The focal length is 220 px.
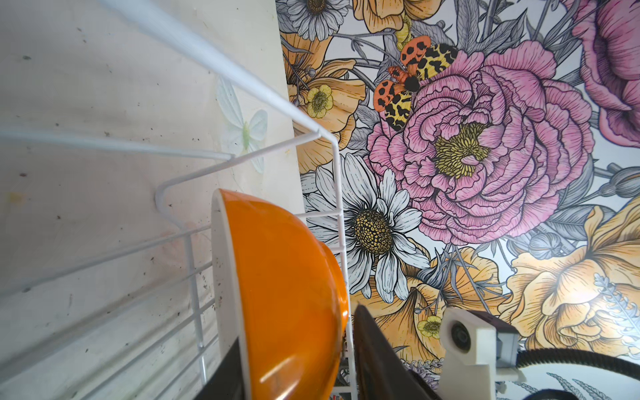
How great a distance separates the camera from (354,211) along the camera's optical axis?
50.6 centimetres

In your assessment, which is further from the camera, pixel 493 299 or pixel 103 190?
pixel 493 299

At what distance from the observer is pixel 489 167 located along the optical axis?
1.373 ft

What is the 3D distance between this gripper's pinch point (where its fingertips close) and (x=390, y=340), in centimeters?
58.6

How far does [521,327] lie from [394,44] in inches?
23.51

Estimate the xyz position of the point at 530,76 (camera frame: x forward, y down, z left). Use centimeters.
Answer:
(37.2, -18.0, -36.3)

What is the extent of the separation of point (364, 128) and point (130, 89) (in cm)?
39.4

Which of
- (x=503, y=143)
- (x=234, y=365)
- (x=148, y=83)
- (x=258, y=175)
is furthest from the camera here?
(x=503, y=143)

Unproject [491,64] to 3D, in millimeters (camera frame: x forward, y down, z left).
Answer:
(382, -204, -307)

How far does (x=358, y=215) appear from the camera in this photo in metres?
0.507

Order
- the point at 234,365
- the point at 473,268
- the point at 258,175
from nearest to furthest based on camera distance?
1. the point at 234,365
2. the point at 258,175
3. the point at 473,268

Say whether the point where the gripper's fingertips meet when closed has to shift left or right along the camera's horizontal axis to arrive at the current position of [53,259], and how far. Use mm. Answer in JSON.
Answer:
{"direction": "left", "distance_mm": 118}

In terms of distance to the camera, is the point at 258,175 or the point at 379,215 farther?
the point at 379,215

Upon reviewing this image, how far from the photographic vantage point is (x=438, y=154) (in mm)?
436

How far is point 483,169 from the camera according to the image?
0.422 meters

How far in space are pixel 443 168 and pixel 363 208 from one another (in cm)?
17.3

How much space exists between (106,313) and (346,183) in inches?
16.82

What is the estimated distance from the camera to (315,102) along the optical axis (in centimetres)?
47.3

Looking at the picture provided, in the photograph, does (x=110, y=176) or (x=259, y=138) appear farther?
(x=259, y=138)

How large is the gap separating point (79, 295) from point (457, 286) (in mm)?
589

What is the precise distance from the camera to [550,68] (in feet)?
1.192

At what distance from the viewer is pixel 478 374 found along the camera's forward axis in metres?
0.178

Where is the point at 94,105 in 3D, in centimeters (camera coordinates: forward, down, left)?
(12.2, -4.4, 11.8)

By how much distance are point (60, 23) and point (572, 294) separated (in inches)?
29.63

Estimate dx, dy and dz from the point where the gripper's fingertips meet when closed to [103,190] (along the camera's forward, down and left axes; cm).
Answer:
(2.9, -5.2, 11.4)

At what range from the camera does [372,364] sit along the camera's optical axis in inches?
2.71

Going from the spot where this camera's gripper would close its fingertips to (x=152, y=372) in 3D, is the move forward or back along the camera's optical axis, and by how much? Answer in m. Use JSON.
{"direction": "forward", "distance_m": 0.048}
